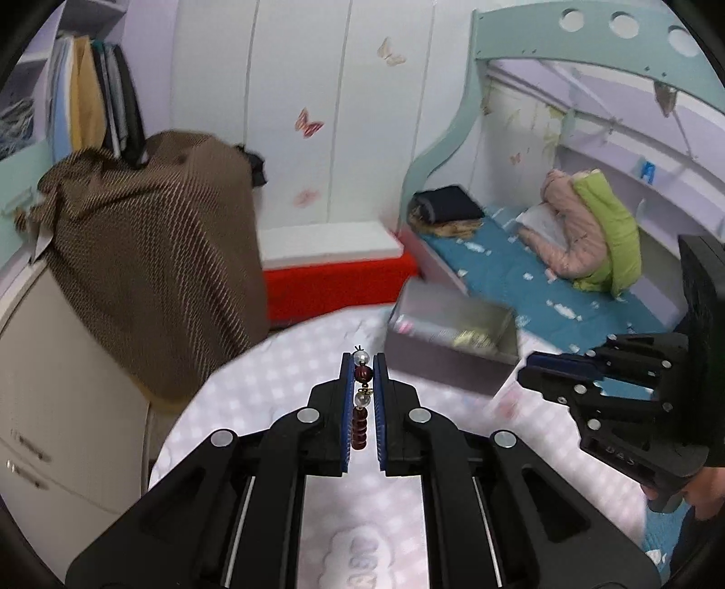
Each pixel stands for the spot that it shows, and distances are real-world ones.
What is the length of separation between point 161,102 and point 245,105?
384 millimetres

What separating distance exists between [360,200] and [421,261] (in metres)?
0.427

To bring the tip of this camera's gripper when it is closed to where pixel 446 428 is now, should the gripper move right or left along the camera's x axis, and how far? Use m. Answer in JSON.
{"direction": "right", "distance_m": 0.025}

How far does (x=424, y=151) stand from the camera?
4.107 ft

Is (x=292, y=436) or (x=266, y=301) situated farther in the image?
(x=266, y=301)

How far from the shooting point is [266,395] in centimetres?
26.6

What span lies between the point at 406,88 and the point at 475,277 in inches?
36.10

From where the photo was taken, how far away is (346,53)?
866 millimetres

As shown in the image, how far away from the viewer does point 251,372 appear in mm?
285

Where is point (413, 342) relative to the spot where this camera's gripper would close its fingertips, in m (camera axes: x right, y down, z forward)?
(0.051, 0.016, 0.141)

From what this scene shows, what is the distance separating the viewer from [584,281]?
39.80 inches

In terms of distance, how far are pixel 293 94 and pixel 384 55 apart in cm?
45.3

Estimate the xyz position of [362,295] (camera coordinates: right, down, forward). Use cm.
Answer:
(-0.3, 1.6, 124.4)

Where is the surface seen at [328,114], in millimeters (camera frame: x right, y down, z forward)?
(-150, -776, 1036)

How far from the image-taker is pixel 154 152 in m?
0.743

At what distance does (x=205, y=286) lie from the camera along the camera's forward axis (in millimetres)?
518

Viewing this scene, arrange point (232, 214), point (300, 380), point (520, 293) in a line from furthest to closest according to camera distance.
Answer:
point (520, 293) > point (232, 214) > point (300, 380)

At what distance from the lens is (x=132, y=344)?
57.6 centimetres

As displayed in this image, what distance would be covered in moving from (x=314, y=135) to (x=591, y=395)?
1.272m

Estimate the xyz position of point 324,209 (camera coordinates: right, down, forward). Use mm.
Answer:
(-190, -401, 1316)

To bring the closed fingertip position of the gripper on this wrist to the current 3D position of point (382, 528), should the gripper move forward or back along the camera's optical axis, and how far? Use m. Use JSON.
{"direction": "forward", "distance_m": 0.037}

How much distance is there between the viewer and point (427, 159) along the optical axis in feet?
4.146

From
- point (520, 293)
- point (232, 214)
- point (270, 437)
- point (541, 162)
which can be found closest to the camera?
point (270, 437)

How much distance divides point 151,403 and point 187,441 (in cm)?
89.7

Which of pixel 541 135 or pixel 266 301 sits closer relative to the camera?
pixel 266 301

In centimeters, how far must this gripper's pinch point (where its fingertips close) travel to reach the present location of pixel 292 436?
6.4

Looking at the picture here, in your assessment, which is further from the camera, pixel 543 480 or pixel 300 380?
pixel 300 380
